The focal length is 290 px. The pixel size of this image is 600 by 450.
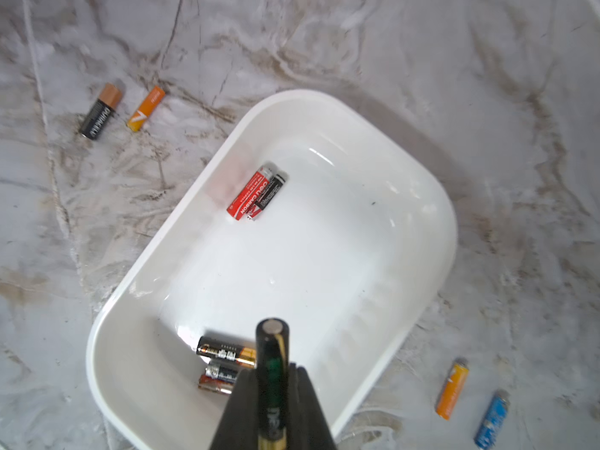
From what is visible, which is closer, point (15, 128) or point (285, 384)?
point (285, 384)

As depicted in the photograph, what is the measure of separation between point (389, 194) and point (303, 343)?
139 mm

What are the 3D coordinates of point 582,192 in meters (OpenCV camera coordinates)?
(0.243, -0.026, 0.273)

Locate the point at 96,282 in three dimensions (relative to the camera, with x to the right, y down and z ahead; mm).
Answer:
(-181, 47, 239)

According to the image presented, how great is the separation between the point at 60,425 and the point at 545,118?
1.618ft

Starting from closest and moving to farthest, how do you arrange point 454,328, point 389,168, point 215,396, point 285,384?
point 285,384, point 389,168, point 215,396, point 454,328

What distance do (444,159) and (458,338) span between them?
0.145 metres

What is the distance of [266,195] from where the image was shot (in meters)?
0.242

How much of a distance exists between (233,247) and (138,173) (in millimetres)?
107

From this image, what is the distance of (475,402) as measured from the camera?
260 mm

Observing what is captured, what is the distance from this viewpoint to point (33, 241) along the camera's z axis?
236 mm

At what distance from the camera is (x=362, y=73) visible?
0.263m

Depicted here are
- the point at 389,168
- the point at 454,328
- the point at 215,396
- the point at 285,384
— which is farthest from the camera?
the point at 454,328

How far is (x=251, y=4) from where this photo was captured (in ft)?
0.843

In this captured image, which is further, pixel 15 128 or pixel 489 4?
pixel 489 4

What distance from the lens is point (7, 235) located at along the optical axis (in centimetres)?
23.4

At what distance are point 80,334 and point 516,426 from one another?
1.246ft

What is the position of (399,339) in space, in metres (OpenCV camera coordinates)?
(0.062, 0.068, 0.190)

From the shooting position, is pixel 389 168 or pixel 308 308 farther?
pixel 308 308

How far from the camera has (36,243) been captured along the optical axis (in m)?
0.236

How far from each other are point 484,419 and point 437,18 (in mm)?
327

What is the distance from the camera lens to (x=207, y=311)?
0.799ft

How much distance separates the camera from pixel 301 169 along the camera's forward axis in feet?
0.830
